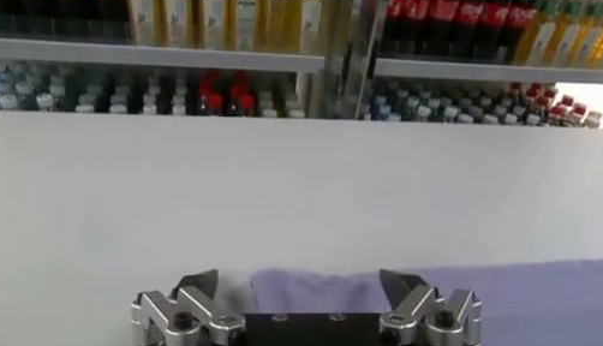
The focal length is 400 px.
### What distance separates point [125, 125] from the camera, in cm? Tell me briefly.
The distance between the lens and point [125, 125] is 36.5 cm.

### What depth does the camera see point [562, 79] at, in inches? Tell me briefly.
Looking through the camera, point [562, 79] is about 44.0 in away.

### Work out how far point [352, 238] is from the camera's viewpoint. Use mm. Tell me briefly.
Seen from the camera, point [352, 238] lies at a depth of 275 mm.

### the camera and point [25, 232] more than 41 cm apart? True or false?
False.

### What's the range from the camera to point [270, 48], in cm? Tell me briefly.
The estimated depth of point [270, 48] from the camera is 92.4 cm.

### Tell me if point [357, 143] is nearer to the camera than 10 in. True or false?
False.

